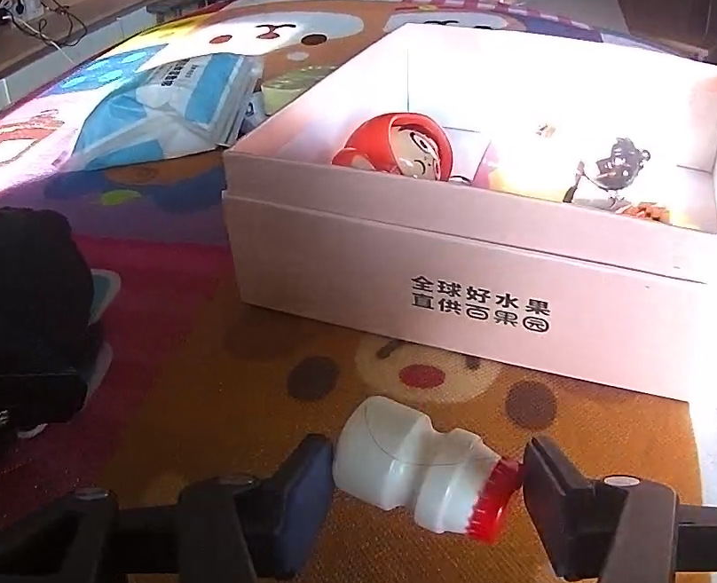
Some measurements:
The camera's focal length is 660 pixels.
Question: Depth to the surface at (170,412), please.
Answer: 9.0 inches

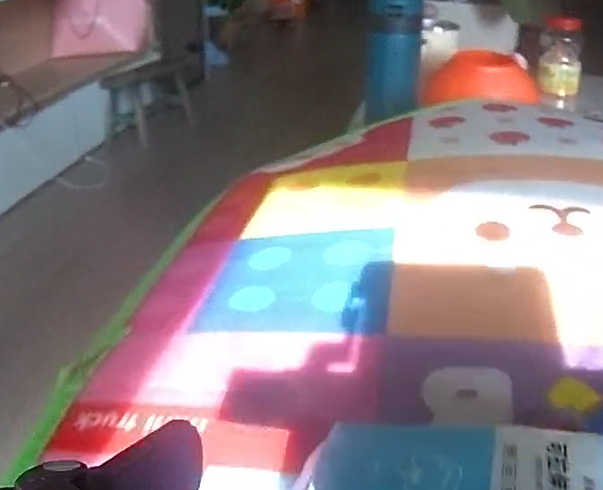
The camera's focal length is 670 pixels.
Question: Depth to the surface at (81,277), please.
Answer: 55.6 inches

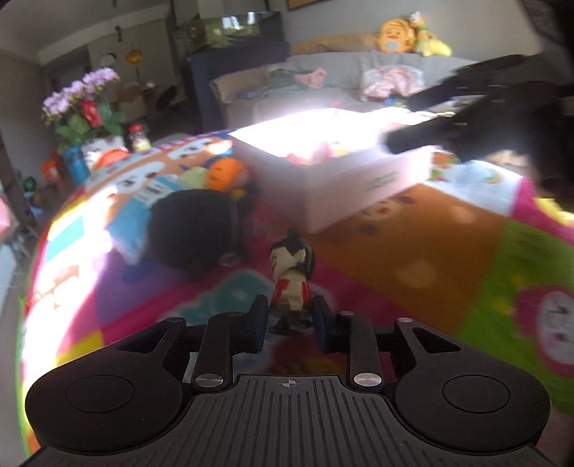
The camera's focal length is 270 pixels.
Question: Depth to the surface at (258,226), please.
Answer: 11.2 inches

